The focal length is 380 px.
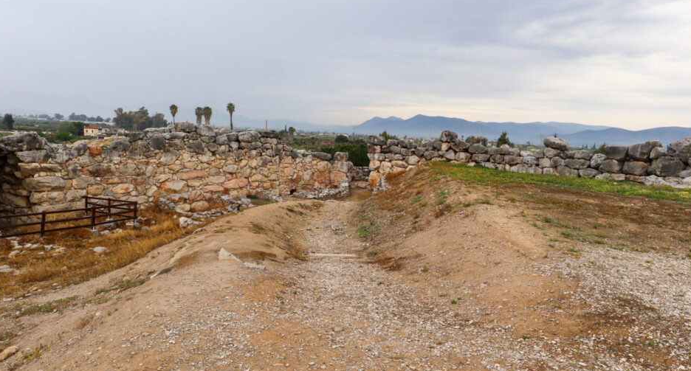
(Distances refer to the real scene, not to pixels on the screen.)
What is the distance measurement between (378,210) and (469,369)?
10529mm

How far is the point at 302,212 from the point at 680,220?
38.5ft

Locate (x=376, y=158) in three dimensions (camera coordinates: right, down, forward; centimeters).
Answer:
(179, -155, 2122)

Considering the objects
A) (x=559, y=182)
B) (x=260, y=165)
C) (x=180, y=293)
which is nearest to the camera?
(x=180, y=293)

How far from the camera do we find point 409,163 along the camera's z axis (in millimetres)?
21175

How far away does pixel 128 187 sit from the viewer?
623 inches

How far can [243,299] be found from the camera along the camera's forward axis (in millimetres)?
6032

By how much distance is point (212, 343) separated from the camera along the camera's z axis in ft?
15.6

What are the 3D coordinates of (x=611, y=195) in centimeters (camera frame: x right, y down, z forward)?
(931, 34, 1286)

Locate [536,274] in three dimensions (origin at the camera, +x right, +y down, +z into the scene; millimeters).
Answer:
(3454, 1601, 6705)

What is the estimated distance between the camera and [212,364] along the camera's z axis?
14.2 feet

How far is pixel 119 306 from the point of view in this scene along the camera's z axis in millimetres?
6036

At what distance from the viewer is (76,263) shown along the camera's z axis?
9.66 m

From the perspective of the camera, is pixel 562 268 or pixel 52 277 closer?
pixel 562 268

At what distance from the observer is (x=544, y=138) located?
19429 mm

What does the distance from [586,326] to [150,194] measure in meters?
16.3

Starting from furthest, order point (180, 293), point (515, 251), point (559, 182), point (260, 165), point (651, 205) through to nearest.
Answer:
point (260, 165)
point (559, 182)
point (651, 205)
point (515, 251)
point (180, 293)

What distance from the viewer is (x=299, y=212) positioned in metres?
14.6

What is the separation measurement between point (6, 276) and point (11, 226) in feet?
7.47

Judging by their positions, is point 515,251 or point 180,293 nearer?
point 180,293

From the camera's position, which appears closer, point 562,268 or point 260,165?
point 562,268

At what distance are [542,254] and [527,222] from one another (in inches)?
83.0

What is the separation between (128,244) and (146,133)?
283 inches
